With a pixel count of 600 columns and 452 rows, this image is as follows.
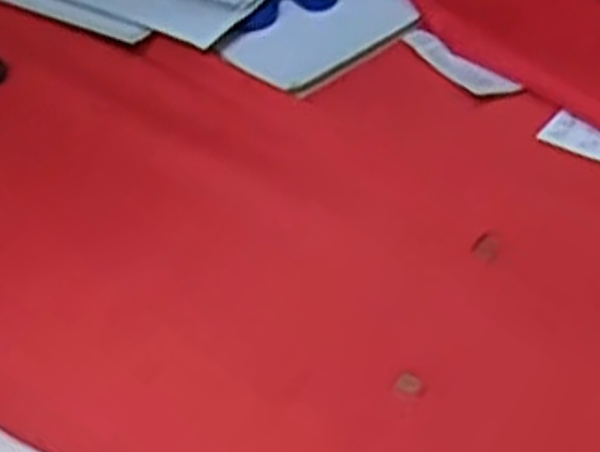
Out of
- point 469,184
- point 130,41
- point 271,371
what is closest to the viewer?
point 271,371

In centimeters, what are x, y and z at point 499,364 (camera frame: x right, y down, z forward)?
(9.2, 6.4, 56.4)

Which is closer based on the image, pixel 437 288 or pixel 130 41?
pixel 437 288

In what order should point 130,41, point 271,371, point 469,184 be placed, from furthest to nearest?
point 130,41 → point 469,184 → point 271,371

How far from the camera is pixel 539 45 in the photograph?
0.717 m

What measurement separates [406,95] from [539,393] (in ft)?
0.718

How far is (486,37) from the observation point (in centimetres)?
73.2

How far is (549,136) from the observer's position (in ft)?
2.241

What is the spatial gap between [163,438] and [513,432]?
15.5cm

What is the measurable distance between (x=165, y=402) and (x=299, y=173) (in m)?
0.159

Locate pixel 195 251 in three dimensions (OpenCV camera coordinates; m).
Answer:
(-0.053, 0.013, 0.623)

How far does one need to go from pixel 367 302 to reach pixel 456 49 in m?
0.208

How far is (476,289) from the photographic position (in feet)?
1.967

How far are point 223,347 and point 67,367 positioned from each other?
7.3 cm

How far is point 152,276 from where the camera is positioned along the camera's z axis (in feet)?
2.004

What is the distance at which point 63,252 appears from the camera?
620 millimetres

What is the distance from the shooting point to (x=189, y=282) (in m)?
0.607

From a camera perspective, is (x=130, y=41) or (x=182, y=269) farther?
(x=130, y=41)

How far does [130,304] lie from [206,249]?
0.051 meters

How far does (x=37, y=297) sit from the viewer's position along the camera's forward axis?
60.1 cm

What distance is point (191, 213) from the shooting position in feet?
2.110

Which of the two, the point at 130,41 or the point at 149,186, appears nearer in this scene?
the point at 149,186

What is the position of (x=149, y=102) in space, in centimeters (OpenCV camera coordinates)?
(-8.6, -7.1, 70.1)
